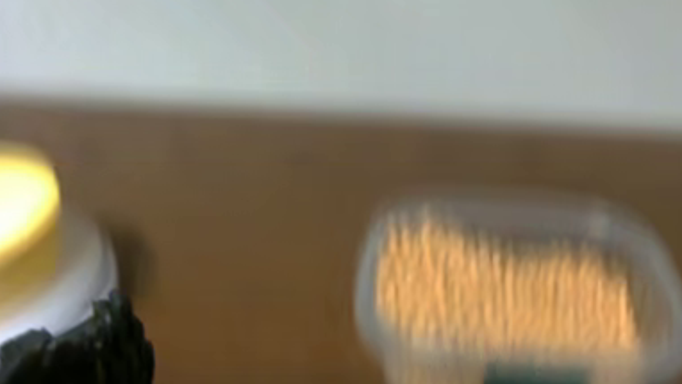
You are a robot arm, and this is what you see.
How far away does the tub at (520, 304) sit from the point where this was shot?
It's roughly 29.6 cm from the lens.
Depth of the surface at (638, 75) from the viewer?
Around 56.9 cm.
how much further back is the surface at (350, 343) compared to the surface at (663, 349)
Depth difference is 10.9 cm.
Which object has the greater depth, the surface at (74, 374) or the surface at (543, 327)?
The surface at (543, 327) is deeper.
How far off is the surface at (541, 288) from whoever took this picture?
The depth is 30.9 cm.
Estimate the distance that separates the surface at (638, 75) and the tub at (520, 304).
About 39.5 cm.
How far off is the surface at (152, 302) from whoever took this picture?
Its depth is about 39.0 cm.
